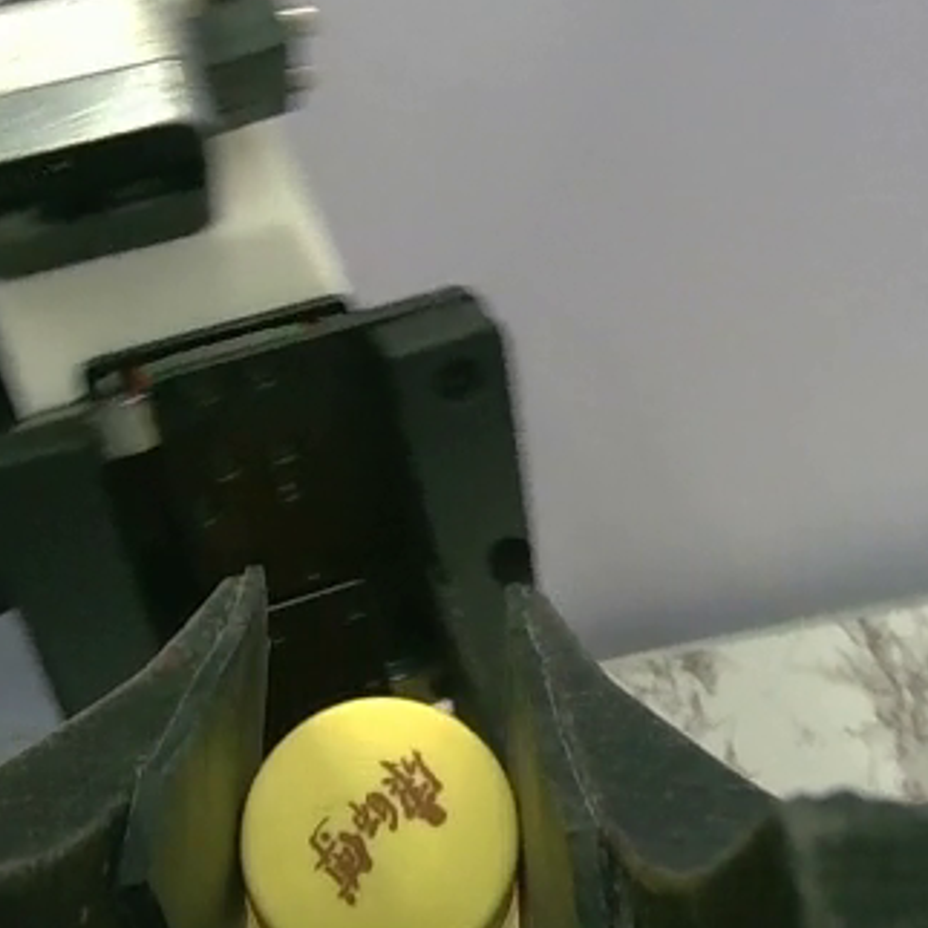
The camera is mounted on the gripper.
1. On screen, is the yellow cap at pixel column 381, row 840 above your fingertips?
no
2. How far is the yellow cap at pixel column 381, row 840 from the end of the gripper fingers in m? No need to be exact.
0.04 m
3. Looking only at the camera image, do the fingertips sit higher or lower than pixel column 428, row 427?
lower
